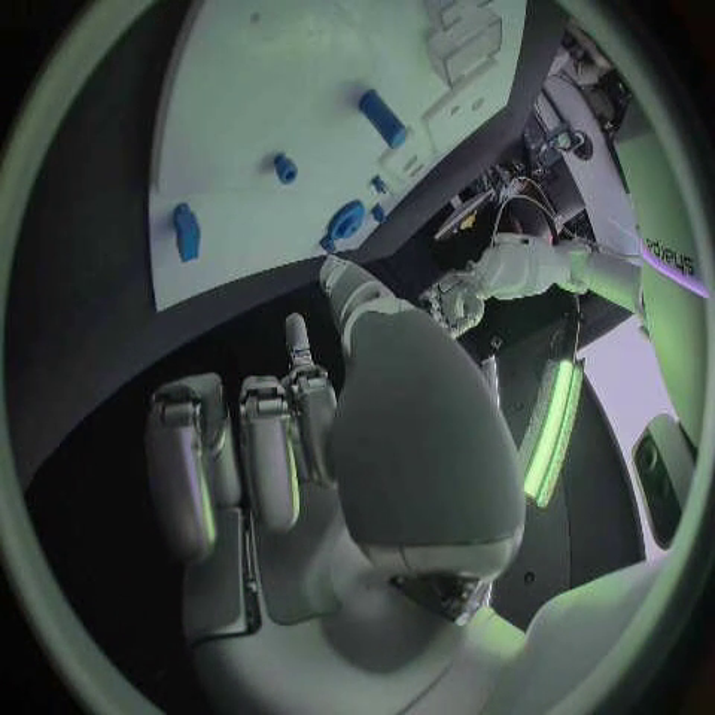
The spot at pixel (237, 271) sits 20.2 cm from the camera.
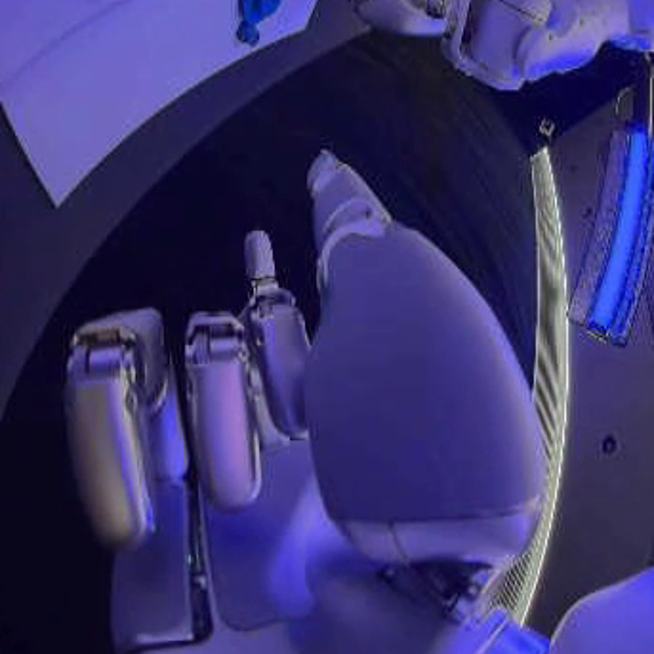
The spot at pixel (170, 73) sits 16.3 cm from the camera.
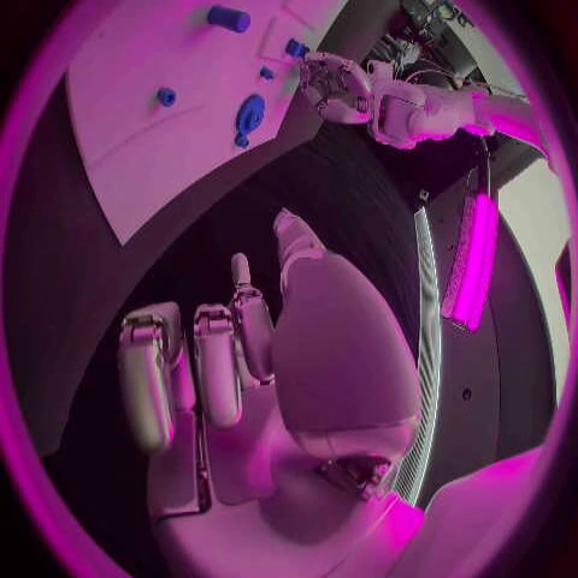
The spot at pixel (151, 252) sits 23.2 cm from the camera.
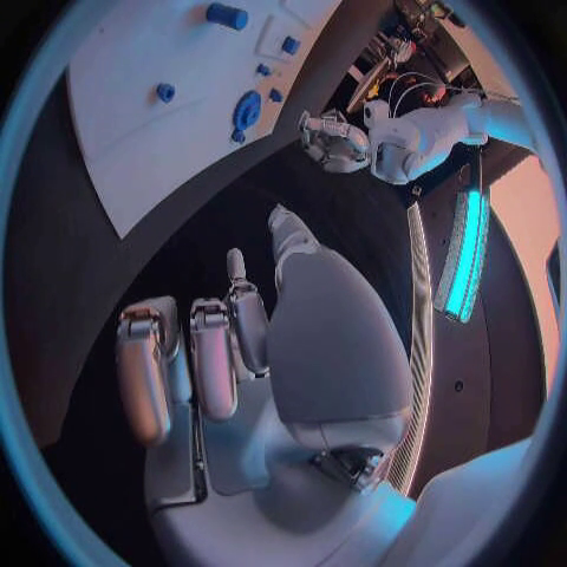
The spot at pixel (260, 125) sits 29.1 cm from the camera.
